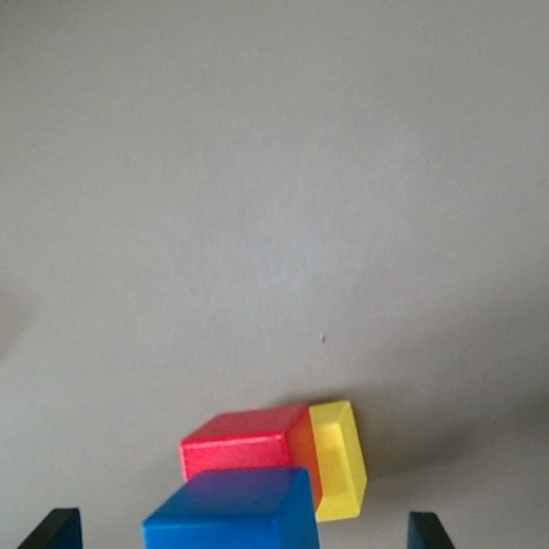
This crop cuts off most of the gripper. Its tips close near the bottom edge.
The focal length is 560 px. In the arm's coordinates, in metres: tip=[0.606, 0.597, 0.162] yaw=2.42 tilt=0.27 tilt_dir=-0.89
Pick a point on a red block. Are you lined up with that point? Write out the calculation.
Red block: pixel (265, 437)
Where the gripper would land: (272, 498)
Gap right in the picture ≈ -0.015 m
Gap up in the picture ≈ 0.008 m
Picture right, in the arm's axes = (cos(yaw), sin(yaw)) = (cos(2.42), sin(2.42)) = (-0.751, 0.661)
Picture up, in the arm's axes = (-sin(yaw), cos(yaw)) = (-0.661, -0.751)
Move = gap right × picture right + gap up × picture up = -0.015 × (-0.751, 0.661) + 0.008 × (-0.661, -0.751) = (0.006, -0.016) m
Goal = tip + move = (0.606, 0.597) + (0.006, -0.016) = (0.612, 0.581) m
Length of the move = √(0.006² + (-0.016)²) = 0.017 m
Lined up (within 0.02 m)? 0.017 < 0.02, so yes
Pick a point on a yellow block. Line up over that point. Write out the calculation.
Yellow block: pixel (343, 469)
Where the gripper would land: (272, 498)
Gap right in the picture ≈ 0.009 m
Gap up in the picture ≈ -0.020 m (as if seen from straight overhead; perspective puts the point's pixel above the landing spot)
Picture right, in the arm's axes = (cos(yaw), sin(yaw)) = (cos(2.42), sin(2.42)) = (-0.751, 0.661)
Picture up, in the arm's axes = (-sin(yaw), cos(yaw)) = (-0.661, -0.751)
Move = gap right × picture right + gap up × picture up = 0.009 × (-0.751, 0.661) + (-0.020) × (-0.661, -0.751) = (0.006, 0.021) m
Goal = tip + move = (0.606, 0.597) + (0.006, 0.021) = (0.612, 0.618) m
Length of the move = √(0.006² + 0.021²) = 0.022 m
Lined up already (within 0.02 m)? 0.022 ≥ 0.02, so no
